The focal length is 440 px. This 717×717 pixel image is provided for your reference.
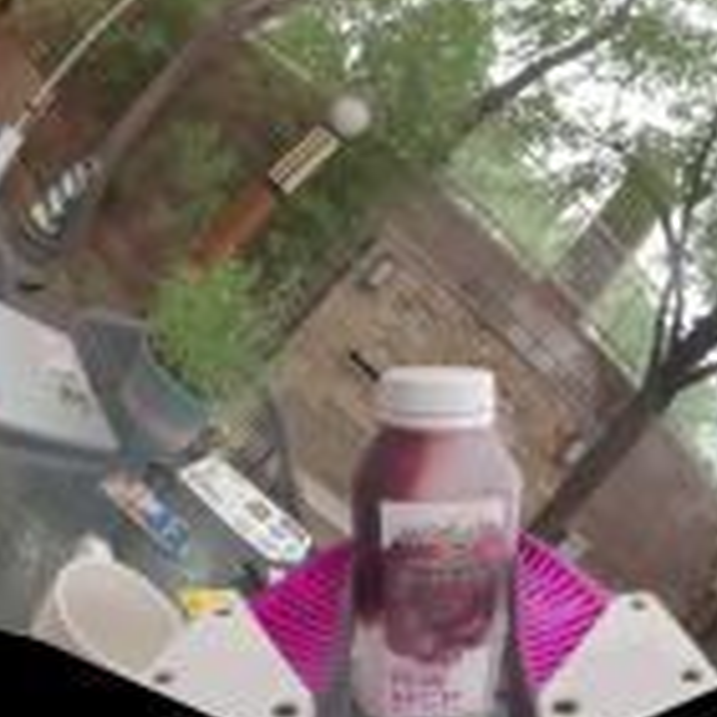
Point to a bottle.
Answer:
(439, 561)

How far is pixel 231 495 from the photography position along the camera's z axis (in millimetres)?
619

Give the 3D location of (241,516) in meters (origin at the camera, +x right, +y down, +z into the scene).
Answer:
(-0.173, 0.220, 0.590)

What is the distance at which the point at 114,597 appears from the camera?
0.210m

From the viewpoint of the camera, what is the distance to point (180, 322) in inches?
20.56

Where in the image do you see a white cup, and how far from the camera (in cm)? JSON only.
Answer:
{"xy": [104, 597], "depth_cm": 20.5}

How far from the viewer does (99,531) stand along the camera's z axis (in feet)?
1.122

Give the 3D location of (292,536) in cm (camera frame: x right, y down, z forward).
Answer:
(-10.9, 26.9, 63.9)

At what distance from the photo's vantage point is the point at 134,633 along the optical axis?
20.5cm

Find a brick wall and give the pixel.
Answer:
(399, 307)

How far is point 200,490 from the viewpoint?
0.567 meters

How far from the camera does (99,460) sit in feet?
1.422

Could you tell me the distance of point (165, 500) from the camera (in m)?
0.480
